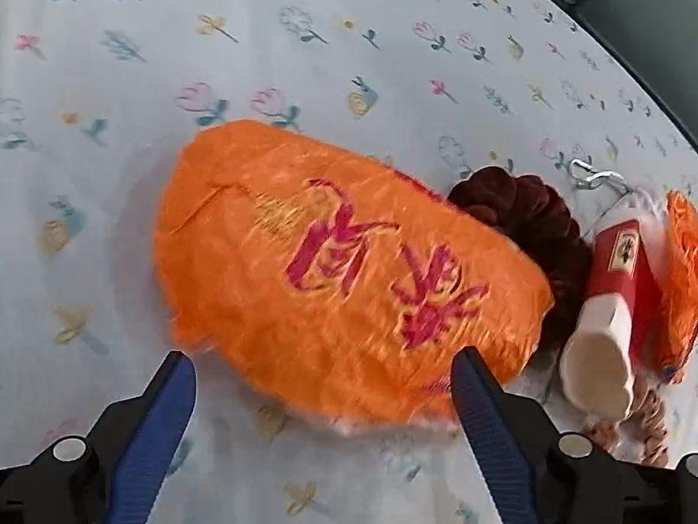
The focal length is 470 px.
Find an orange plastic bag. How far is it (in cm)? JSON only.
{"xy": [341, 284], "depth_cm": 13.2}
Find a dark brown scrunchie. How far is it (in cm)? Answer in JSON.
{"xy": [526, 209], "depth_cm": 18.7}
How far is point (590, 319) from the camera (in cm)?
15.6
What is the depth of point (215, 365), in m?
0.150
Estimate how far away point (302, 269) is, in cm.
13.1
